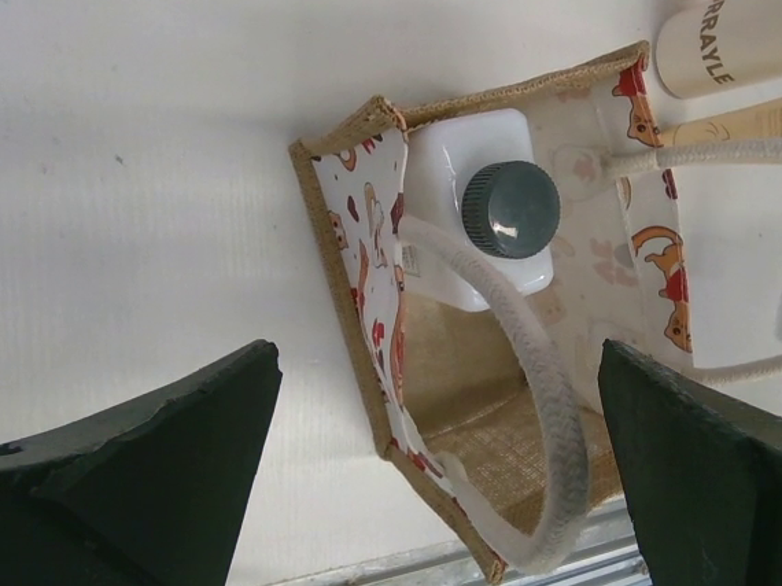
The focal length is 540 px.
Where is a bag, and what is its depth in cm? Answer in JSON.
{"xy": [483, 405], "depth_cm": 40.1}
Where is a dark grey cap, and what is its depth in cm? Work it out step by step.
Location: (511, 206)
Opposite edges: (461, 209), (559, 209)
Size in the image = 559 - 461 = 98 px
Real size ≈ 3.6 cm
Distance = focal length · real size / size in the image = 540 · 3.6 / 98 = 19.8 cm
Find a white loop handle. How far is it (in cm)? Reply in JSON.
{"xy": [535, 553], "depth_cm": 13.4}
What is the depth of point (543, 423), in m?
0.128
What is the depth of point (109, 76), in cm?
28.5
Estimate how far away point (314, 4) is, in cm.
32.3
